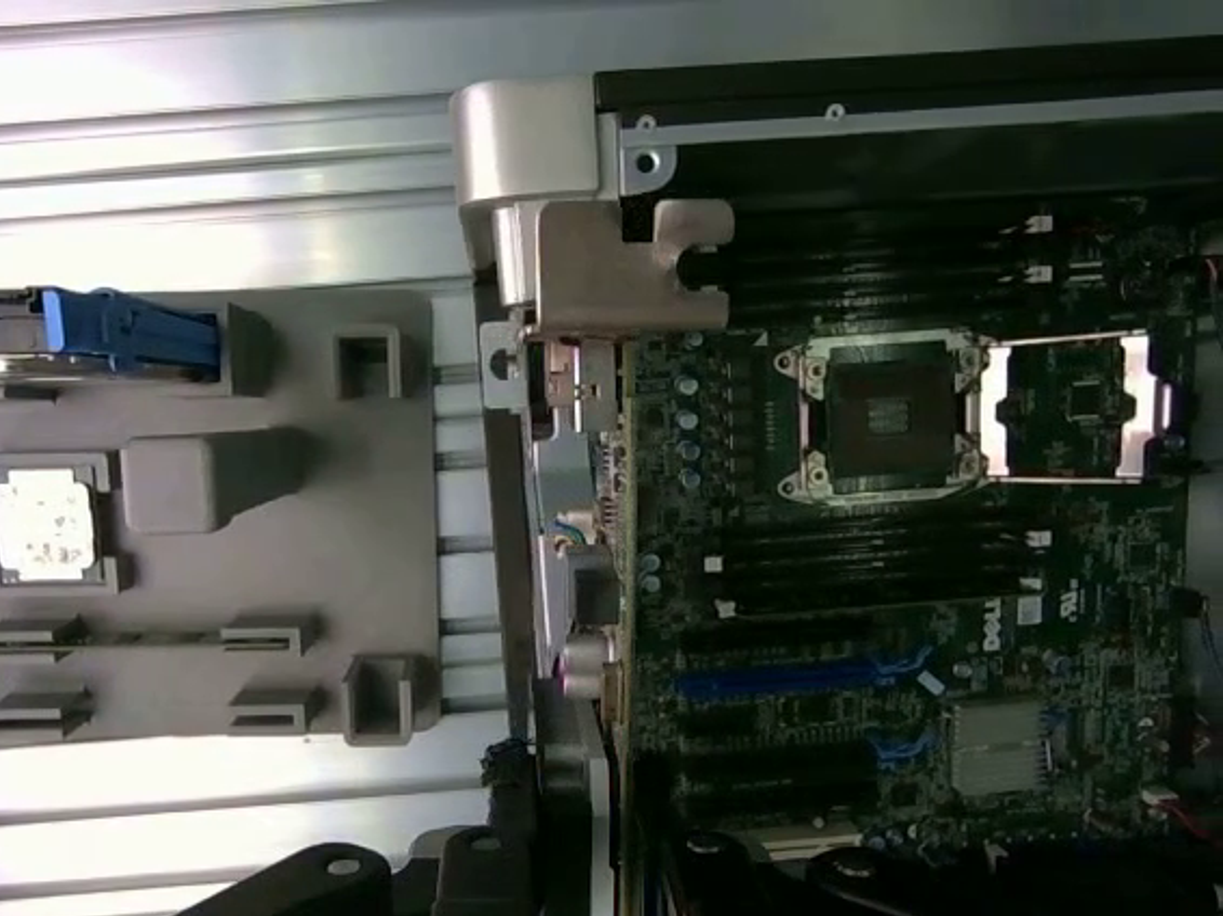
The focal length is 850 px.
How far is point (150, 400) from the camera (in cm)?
38.6
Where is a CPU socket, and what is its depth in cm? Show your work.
Location: (889, 400)
Opposite edges: (800, 421), (975, 415)
Size in the image = √((975 - 800)² + (421 - 415)²) = 175 px
Physical size ≈ 7.9 cm
Distance from the camera = focal length × physical size / size in the image = 850 × 7.9 / 175 = 38.4 cm
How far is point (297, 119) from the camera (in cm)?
37.5
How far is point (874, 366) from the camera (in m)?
0.376
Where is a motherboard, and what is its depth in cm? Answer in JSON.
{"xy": [899, 497], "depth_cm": 38.5}
